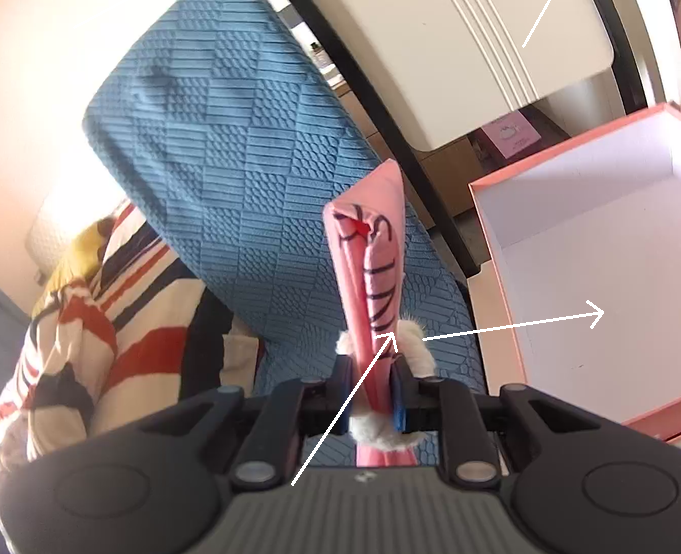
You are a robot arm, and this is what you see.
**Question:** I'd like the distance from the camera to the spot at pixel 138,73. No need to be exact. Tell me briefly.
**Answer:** Around 17in.

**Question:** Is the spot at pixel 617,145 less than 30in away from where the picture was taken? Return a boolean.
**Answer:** true

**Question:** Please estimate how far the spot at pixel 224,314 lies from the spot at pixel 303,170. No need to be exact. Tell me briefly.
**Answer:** About 12in.

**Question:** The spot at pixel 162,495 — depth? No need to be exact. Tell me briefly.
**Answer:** It's about 2in away.

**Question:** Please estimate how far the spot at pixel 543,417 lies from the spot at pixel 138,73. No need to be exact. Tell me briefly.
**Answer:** Best guess: 23in.

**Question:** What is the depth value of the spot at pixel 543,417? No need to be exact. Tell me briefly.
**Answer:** It's 3in away.

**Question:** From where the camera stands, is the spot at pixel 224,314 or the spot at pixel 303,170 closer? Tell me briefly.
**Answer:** The spot at pixel 303,170 is closer.

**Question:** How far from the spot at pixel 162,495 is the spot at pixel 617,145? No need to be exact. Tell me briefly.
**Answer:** About 20in apart.

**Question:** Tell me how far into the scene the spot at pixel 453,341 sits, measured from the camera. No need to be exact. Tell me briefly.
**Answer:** 18in from the camera.

